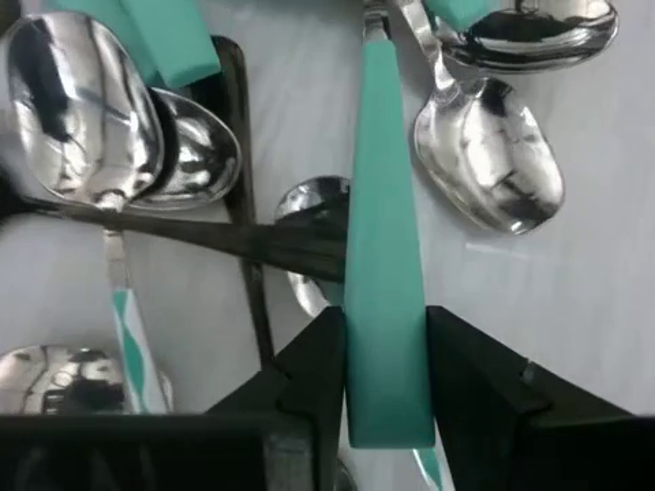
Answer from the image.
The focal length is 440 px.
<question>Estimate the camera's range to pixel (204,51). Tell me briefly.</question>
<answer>Approximately 13.4 cm.</answer>
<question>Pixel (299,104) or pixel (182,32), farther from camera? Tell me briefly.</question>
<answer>The farther one is pixel (299,104).</answer>
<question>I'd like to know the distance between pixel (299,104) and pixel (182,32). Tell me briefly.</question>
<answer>About 4.3 cm apart.</answer>
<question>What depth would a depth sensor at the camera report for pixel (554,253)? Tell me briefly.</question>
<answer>About 15.4 cm.</answer>
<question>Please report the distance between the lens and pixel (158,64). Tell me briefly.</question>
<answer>I'd estimate 13.6 cm.</answer>
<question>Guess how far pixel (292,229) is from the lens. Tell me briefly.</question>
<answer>Its depth is about 13.8 cm.</answer>
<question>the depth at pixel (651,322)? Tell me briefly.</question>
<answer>Looks like 15.3 cm.</answer>
